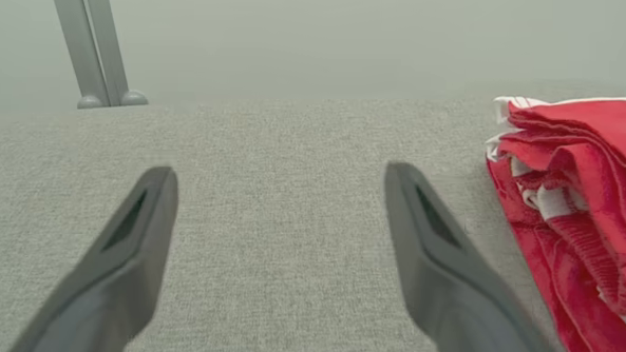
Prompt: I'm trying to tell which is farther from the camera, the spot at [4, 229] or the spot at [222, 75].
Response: spot at [222, 75]

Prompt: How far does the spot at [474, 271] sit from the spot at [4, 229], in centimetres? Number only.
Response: 29.2

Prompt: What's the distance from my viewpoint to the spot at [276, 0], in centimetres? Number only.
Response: 72.0

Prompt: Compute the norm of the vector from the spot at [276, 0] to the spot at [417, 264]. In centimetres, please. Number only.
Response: 68.8

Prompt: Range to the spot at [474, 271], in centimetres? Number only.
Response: 8.2

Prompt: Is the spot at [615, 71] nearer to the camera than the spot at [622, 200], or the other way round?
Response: spot at [622, 200]

